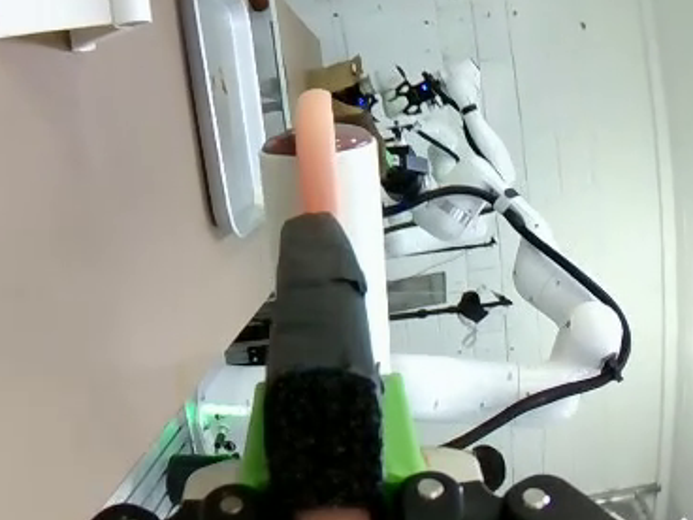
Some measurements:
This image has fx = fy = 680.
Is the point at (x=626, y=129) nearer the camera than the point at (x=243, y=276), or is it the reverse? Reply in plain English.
Weighing the point at (x=626, y=129) against the point at (x=243, y=276) for camera distance, the nearer is the point at (x=243, y=276).
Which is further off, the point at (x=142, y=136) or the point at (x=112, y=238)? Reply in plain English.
Measured from the camera, the farther of the point at (x=142, y=136) and the point at (x=112, y=238) is the point at (x=142, y=136).
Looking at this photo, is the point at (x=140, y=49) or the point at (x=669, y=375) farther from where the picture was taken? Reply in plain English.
Of the point at (x=140, y=49) and the point at (x=669, y=375), the more distant from the viewpoint is the point at (x=669, y=375).
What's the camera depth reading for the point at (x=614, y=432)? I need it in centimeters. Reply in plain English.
Looking through the camera, the point at (x=614, y=432) is about 415 centimetres away.
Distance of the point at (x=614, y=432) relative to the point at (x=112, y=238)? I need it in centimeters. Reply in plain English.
From the point at (x=112, y=238) to the point at (x=614, y=432) it is 425 centimetres.
